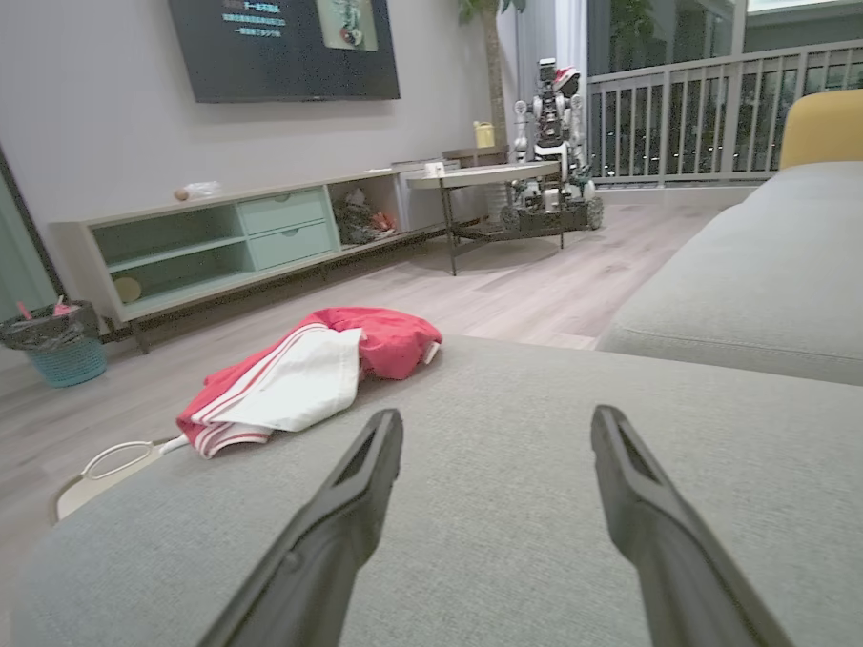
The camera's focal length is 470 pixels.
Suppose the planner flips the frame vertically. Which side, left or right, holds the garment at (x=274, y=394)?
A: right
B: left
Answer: B
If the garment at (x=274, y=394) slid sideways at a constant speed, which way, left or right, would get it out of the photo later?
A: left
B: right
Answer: B
